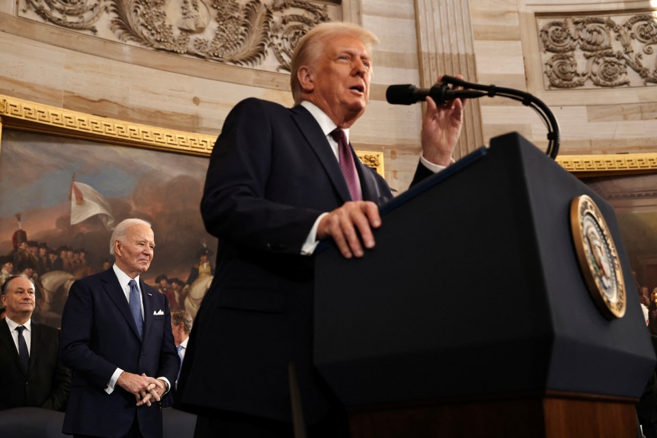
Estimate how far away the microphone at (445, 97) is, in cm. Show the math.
Edges: (385, 94), (486, 94)
Real span across the view ≈ 29.2 cm
Span in pixels = 486 − 385 = 101 px
Focal length ≈ 750 px
Depth = focal length × real span ÷ span in pixels = 750 × 29.2 ÷ 101 = 216.8 cm
